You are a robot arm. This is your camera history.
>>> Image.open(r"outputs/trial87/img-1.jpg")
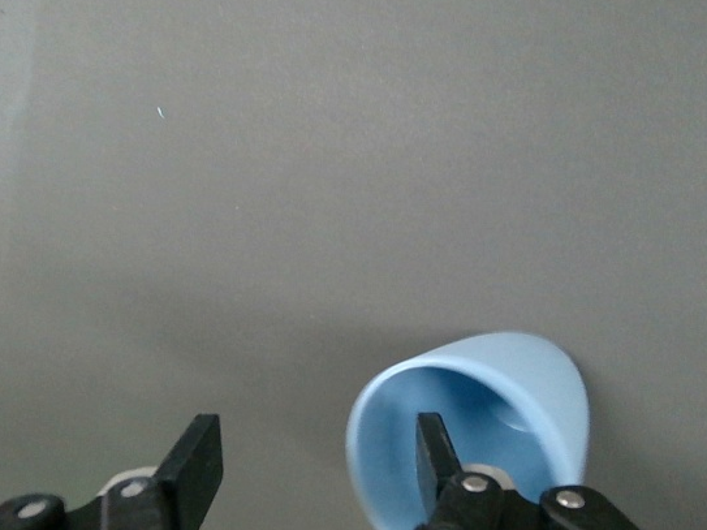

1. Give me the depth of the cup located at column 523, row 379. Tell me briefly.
About 7.6 in from the camera.
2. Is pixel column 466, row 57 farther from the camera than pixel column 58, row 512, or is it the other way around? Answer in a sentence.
Pixel column 466, row 57 sits farther back.
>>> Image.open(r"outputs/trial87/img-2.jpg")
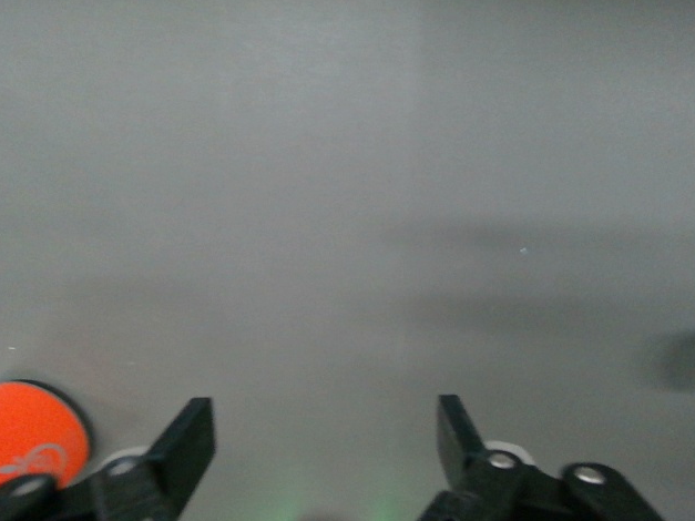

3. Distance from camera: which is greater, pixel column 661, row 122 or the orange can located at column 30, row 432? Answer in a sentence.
The orange can located at column 30, row 432 is the farther one.
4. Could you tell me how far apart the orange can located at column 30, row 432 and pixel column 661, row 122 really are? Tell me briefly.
About 34.9 in.
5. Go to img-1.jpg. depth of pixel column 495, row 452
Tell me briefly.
Roughly 9.0 in from the viewpoint.
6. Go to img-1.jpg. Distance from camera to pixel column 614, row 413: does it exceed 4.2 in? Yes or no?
yes
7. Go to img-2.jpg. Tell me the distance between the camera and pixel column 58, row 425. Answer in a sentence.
It's about 24.3 in away.
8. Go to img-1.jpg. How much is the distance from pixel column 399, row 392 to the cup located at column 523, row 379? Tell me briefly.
Around 2.0 in, point to point.
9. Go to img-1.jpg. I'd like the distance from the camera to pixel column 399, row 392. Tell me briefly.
8.3 in, roughly.
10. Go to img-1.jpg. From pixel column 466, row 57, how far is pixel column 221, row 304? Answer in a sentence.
I'd say 8.2 in.
